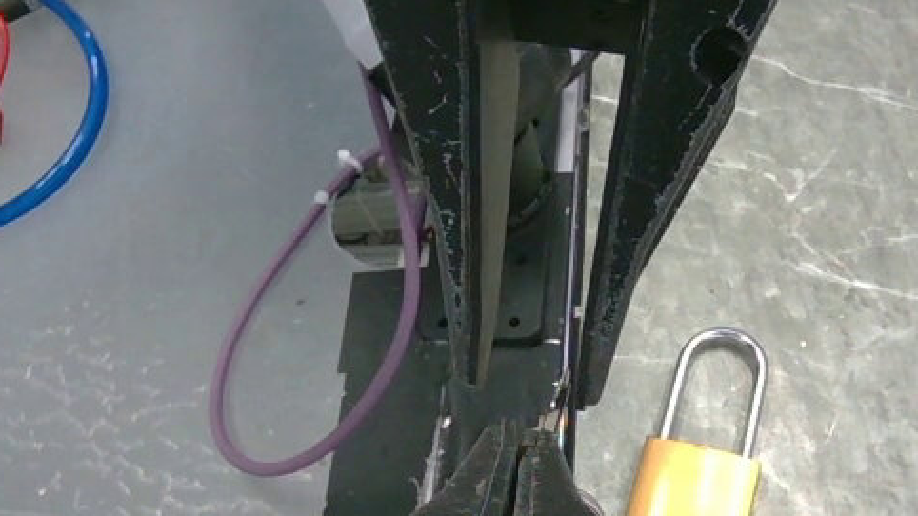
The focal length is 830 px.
1. If a hook dragged the brass padlock horizontally until it reached the nearer side edge of the picture, would it move right or left?
a: right
b: left
a
2. Is the gripper's horizontal pixel coordinate smaller or larger than the brass padlock's, when x is measured from the right edge of the camera image?
a: smaller
b: larger
b
